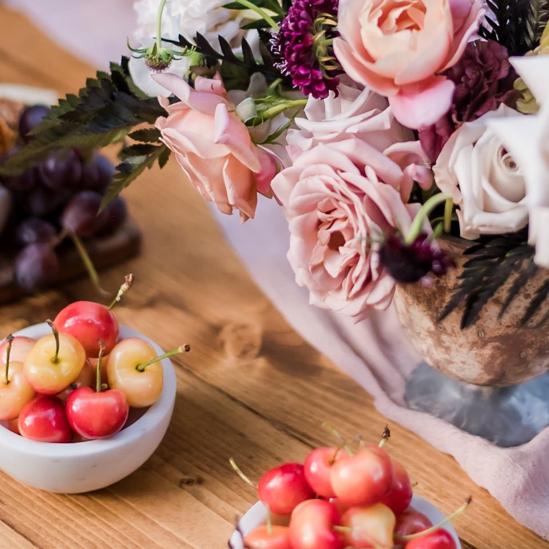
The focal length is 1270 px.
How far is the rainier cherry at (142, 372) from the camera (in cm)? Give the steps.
Edges: (111, 350), (189, 350)
Physical size ≈ 4.6 cm
Size in the image = 189 - 111 = 78 px
Depth = focal length · physical size / size in the image = 1270 · 4.6 / 78 = 74.9 cm
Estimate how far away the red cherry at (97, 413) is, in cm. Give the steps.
Edges: (65, 409), (129, 409)
Physical size ≈ 3.7 cm
Size in the image = 129 - 65 = 64 px
Depth = focal length · physical size / size in the image = 1270 · 3.7 / 64 = 73.4 cm
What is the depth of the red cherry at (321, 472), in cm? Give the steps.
Edges: (326, 446), (320, 497)
Physical size ≈ 2.7 cm
Size in the image = √((326 - 320)² + (497 - 446)²) = 51 px
Depth = focal length · physical size / size in the image = 1270 · 2.7 / 51 = 67.2 cm
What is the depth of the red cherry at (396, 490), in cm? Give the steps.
Edges: (403, 466), (394, 512)
Physical size ≈ 2.5 cm
Size in the image = √((403 - 394)² + (512 - 466)²) = 47 px
Depth = focal length · physical size / size in the image = 1270 · 2.5 / 47 = 67.6 cm
